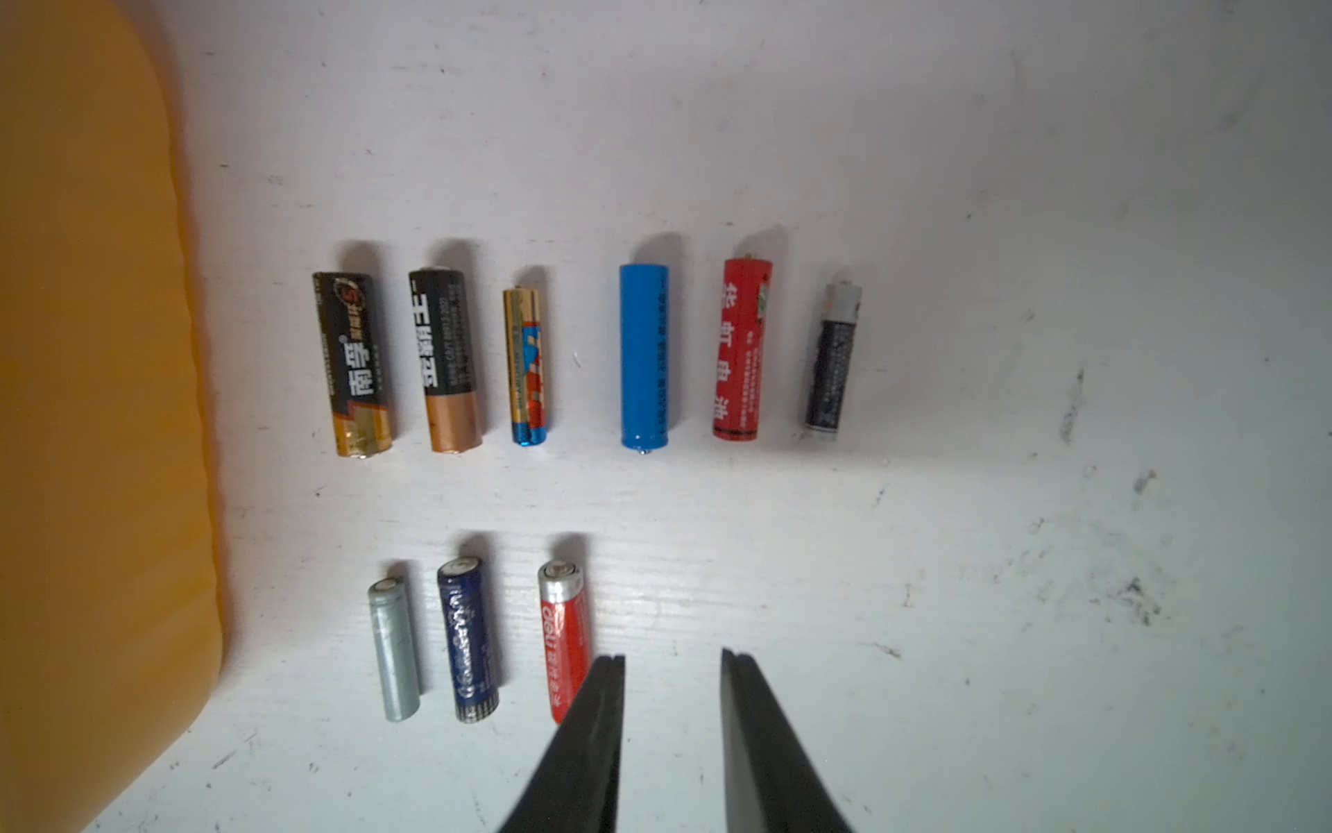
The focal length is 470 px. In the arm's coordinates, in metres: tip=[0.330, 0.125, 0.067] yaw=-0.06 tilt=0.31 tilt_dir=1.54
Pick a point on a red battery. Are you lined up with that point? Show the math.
Red battery: at (563, 643)
Where the gripper would land: (668, 555)
Gap right in the picture: about -0.032 m
Gap up in the picture: about -0.021 m
Picture right, in the arm's axes = (cos(yaw), sin(yaw)) = (cos(-0.06), sin(-0.06)) = (0.998, -0.060)
Picture up, in the arm's axes = (-sin(yaw), cos(yaw)) = (0.060, 0.998)
Move = gap right * picture right + gap up * picture up = -0.032 * (0.998, -0.060) + (-0.021) * (0.060, 0.998) = (-0.033, -0.019) m
New position = tip + move = (0.330, 0.125) + (-0.033, -0.019) = (0.297, 0.106) m
Length of the move = sqrt((-0.033)^2 + (-0.019)^2) = 0.038 m
Lined up (within 0.02 m)? 0.038 >= 0.02, so no
